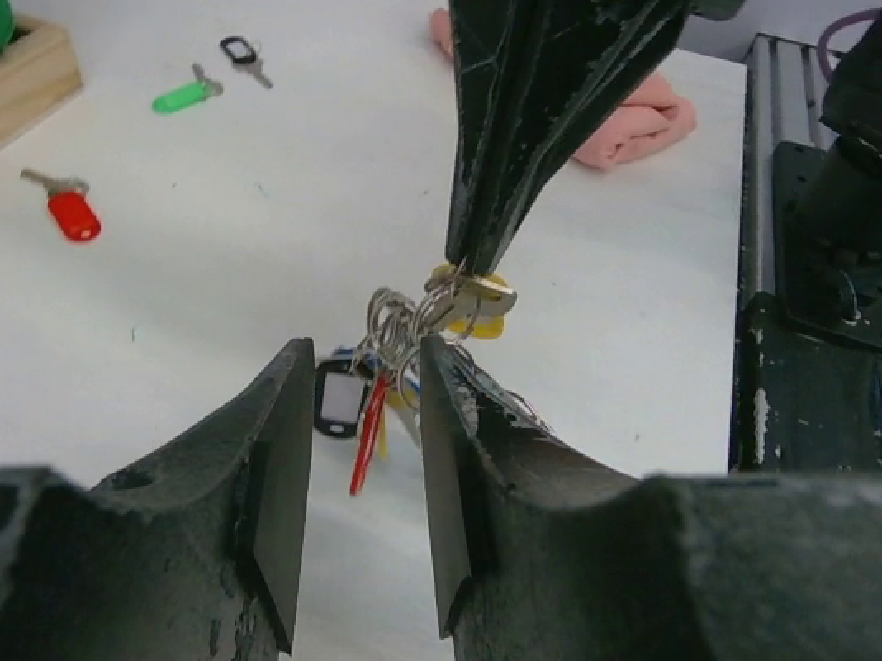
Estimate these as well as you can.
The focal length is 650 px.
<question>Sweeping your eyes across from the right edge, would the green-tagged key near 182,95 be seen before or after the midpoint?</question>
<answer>after</answer>
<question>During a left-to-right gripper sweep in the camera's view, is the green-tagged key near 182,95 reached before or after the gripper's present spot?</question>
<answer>before</answer>
